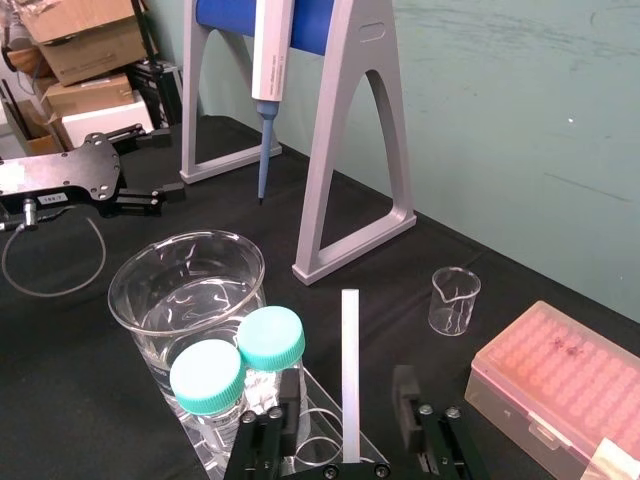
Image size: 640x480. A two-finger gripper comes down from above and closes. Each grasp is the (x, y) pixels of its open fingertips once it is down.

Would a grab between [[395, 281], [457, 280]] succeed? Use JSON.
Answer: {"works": false, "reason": "slips"}

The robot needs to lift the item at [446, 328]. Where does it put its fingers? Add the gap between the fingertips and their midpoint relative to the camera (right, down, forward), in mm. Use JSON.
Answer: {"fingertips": [[416, 297], [485, 316]], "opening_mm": 60, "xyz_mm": [111, 53, 346]}

